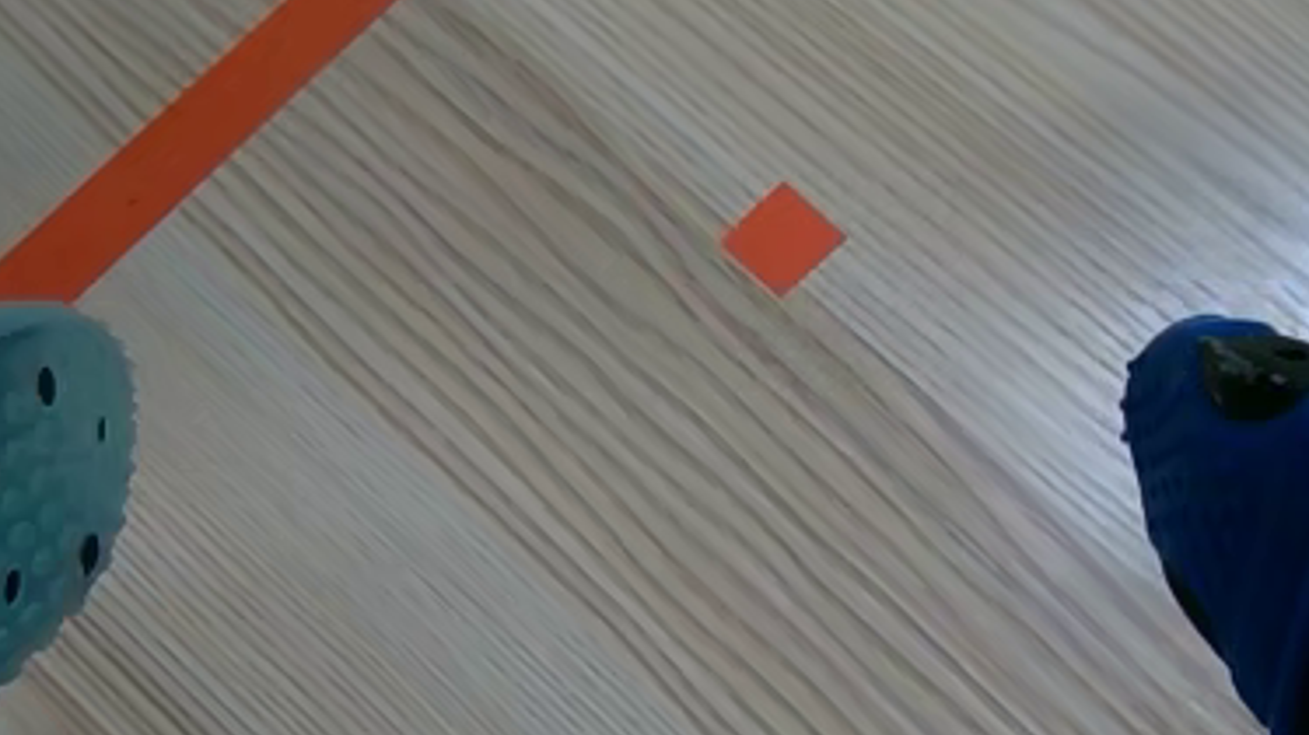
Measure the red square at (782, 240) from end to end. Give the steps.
Actual size: about 1.9 cm
Endpoints: (752, 271), (814, 209)
Apparent size = sqrt((814 - 752)^2 + (271 - 209)^2) = 88 px
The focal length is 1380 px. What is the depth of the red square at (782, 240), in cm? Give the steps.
Distance from the camera = focal length * actual size / apparent size = 1380 * 1.9 / 88 = 29.8 cm
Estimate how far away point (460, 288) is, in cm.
29.7
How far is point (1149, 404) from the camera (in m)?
0.110
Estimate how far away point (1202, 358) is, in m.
0.101
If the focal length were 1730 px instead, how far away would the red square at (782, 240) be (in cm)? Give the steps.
Distance from the camera = focal length * actual size / apparent size = 1730 * 1.9 / 88 = 37.4 cm
